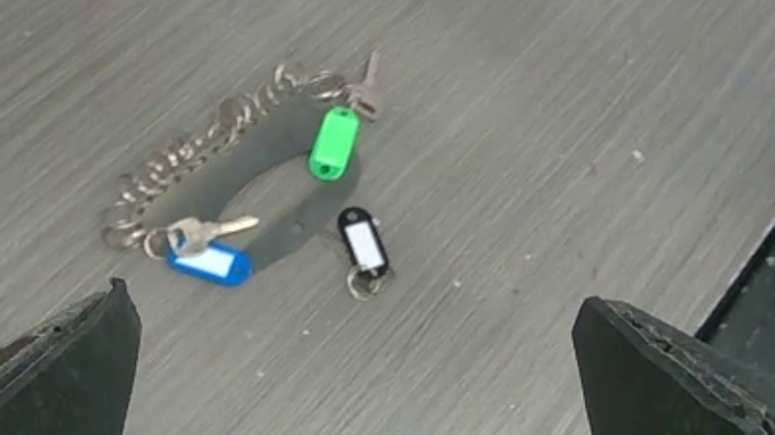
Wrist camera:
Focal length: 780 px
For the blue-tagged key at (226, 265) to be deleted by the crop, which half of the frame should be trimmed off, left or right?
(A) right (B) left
B
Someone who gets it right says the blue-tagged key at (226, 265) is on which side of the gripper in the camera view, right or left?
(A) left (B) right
A
